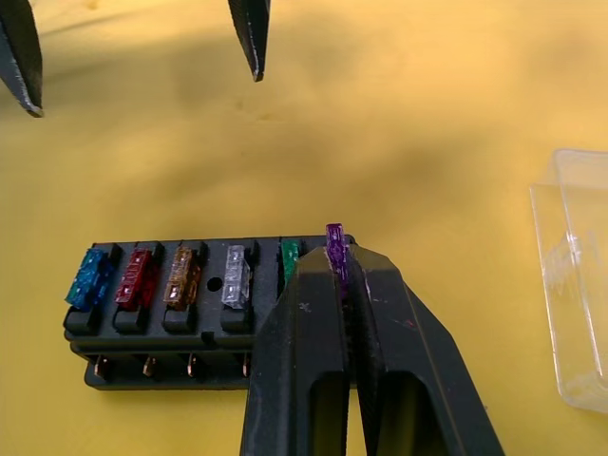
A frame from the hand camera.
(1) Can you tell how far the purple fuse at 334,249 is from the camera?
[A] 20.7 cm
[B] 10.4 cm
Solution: B
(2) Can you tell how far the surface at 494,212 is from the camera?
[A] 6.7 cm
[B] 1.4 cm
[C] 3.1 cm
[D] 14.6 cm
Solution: D
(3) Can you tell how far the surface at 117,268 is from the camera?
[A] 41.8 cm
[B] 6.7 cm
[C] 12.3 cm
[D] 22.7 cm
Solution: C
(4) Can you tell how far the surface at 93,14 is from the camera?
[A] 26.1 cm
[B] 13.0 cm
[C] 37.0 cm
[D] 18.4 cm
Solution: A
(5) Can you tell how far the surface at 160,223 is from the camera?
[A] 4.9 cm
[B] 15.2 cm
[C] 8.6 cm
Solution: B
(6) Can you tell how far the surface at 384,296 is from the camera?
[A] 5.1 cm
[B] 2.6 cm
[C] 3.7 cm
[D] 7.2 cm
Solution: D
